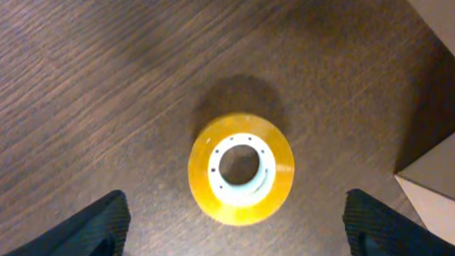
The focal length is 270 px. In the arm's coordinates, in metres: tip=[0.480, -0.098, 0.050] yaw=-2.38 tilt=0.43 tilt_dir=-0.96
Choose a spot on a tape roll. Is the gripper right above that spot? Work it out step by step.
Tape roll: at (241, 204)
Spot straight below the gripper: (230, 163)
Offset right in the image ~ 0.005 m
Offset up in the image ~ -0.018 m
Image right, in the arm's axes = (cos(yaw), sin(yaw)) = (cos(-2.38), sin(-2.38)) = (-0.724, -0.690)
Image up, in the arm's axes = (-sin(yaw), cos(yaw)) = (0.690, -0.724)
Move = offset right * image right + offset up * image up = 0.005 * (-0.724, -0.690) + (-0.018) * (0.690, -0.724) = (-0.016, 0.010) m
New position = tip + move = (0.480, -0.098) + (-0.016, 0.010) = (0.464, -0.088) m
Distance to move = sqrt((-0.016)**2 + 0.010**2) = 0.019 m
Lined up (within 0.02 m)? 0.019 < 0.02, so yes
